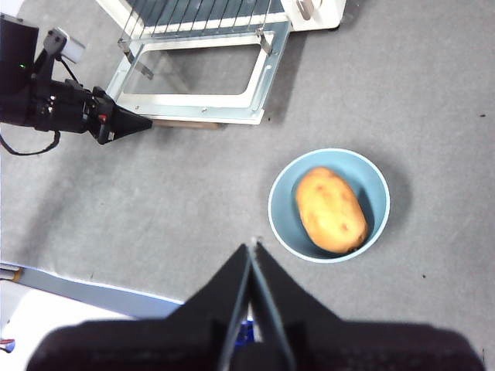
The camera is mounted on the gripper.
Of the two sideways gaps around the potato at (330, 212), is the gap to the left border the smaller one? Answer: no
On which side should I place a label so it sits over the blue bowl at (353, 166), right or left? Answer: right
